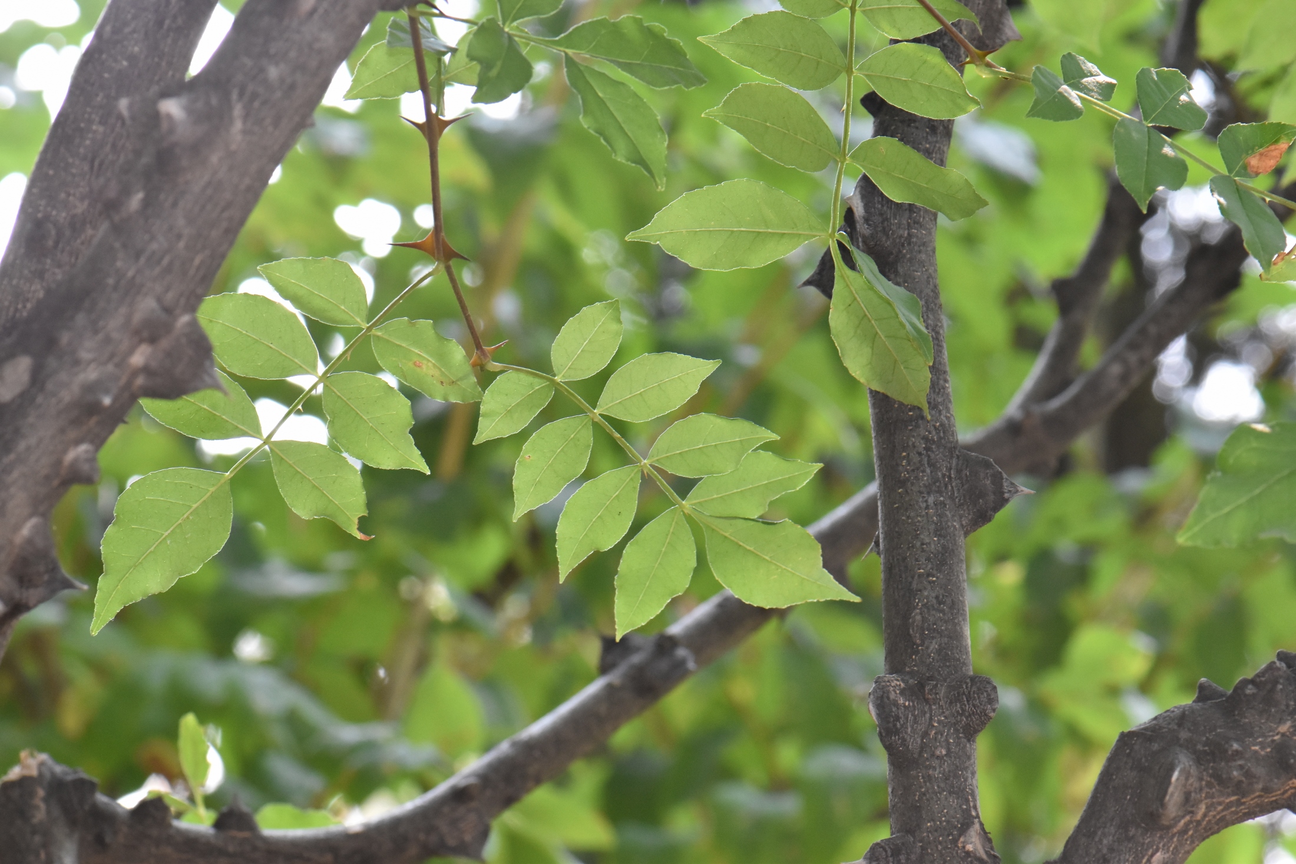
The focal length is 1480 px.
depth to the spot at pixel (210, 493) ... 41.2 centimetres.
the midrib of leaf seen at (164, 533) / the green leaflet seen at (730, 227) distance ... 17.5 centimetres.
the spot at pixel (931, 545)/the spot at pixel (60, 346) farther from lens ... The spot at pixel (931, 545).
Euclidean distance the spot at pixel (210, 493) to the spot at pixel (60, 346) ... 10.5 centimetres.
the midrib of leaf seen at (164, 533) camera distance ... 40.7 centimetres.
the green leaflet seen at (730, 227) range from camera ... 39.4 centimetres.
